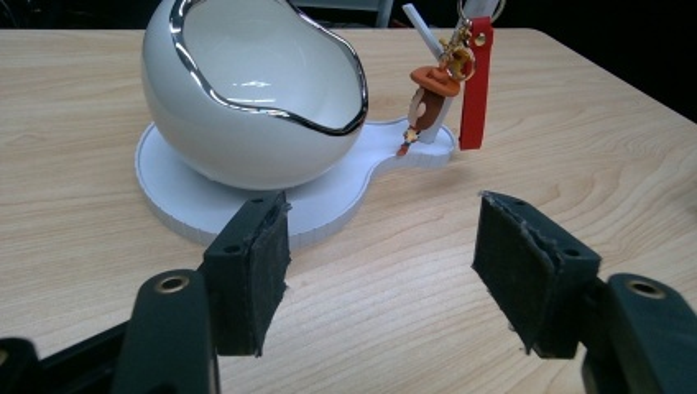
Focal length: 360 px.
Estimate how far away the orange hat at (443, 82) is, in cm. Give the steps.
Physical span: about 3.3 cm
Opposite edges: (417, 69), (458, 90)
Span in the image = sqrt((458 - 417)^2 + (90 - 69)^2) = 46 px
Distance = focal length * physical span / span in the image = 360 * 3.3 / 46 = 25.8 cm
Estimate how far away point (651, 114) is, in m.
0.481
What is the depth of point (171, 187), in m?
0.230
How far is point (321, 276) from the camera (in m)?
0.221
